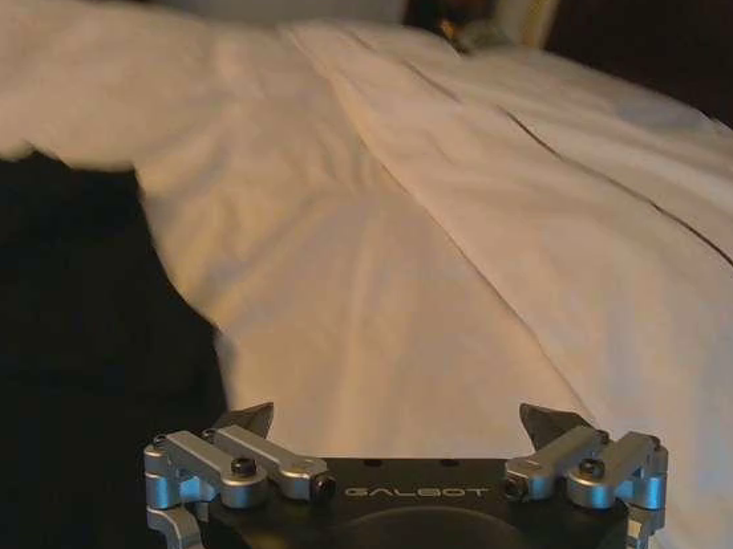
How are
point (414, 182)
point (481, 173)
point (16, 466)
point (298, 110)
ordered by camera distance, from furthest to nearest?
1. point (298, 110)
2. point (414, 182)
3. point (481, 173)
4. point (16, 466)

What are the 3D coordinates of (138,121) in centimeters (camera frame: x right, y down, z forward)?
(-31.4, -21.1, 72.6)

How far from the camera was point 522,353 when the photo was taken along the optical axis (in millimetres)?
419

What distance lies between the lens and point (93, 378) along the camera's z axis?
327mm

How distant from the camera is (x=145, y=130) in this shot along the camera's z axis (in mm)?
700

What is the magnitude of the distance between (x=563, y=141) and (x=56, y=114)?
2.152 ft

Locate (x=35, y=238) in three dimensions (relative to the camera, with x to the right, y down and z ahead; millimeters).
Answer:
(-274, -30, 432)

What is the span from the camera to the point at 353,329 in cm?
41.9

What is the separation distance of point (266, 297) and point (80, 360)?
0.146m

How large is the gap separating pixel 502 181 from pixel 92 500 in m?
0.502

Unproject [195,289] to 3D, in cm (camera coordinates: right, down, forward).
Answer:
(-13.9, 1.3, 42.7)

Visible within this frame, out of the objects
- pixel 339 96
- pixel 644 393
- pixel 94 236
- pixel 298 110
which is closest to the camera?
pixel 644 393

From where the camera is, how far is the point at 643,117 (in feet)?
4.001

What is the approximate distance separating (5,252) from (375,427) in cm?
32.0

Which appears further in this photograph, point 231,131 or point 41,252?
point 231,131

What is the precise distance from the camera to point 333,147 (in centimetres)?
79.3

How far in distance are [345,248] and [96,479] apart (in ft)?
0.993

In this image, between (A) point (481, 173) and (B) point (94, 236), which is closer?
(B) point (94, 236)

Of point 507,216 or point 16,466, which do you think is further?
point 507,216

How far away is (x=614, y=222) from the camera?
475 millimetres

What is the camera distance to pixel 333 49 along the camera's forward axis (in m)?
1.313

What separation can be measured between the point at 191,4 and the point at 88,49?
244.0 centimetres

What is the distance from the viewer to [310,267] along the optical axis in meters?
0.480
